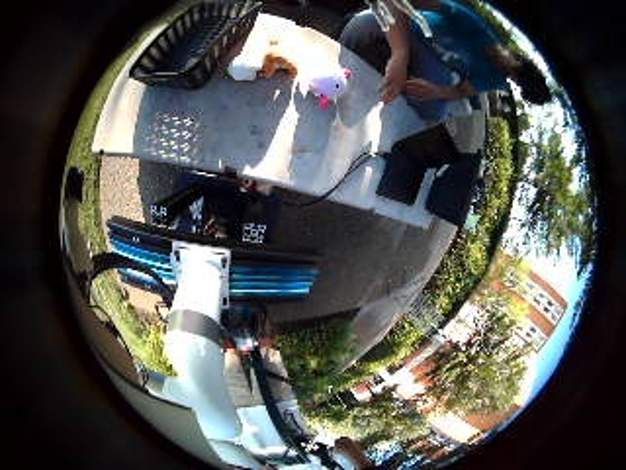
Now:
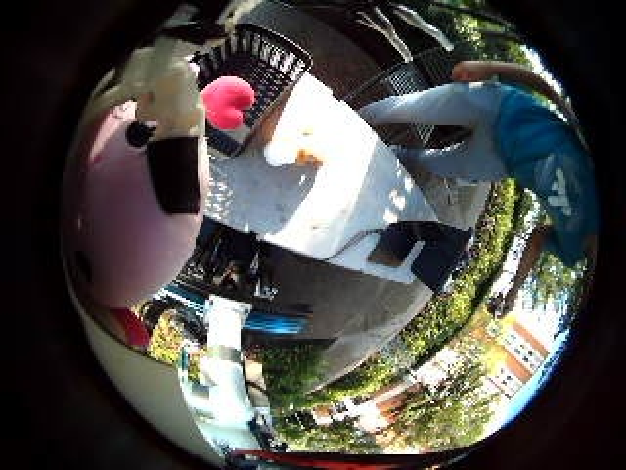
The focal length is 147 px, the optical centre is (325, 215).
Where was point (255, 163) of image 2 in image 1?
[222, 86]
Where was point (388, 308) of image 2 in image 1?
[406, 267]
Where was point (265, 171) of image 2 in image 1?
[233, 92]
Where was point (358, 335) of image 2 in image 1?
[382, 301]
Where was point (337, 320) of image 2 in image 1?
[357, 287]
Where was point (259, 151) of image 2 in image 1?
[224, 76]
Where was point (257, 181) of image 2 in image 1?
[225, 105]
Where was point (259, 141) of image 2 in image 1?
[224, 68]
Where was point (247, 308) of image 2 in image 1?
[225, 255]
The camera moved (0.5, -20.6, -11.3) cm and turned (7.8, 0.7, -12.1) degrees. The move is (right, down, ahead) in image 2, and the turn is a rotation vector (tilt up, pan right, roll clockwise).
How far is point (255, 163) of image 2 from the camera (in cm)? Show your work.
Same point in image 1: (222, 86)
Lens distortion: too large to triangulate
Depth ≈ 42.5 cm
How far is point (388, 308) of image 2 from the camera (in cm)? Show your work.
Same point in image 1: (406, 267)
Lens distortion: too large to triangulate
Depth ≈ 221.8 cm
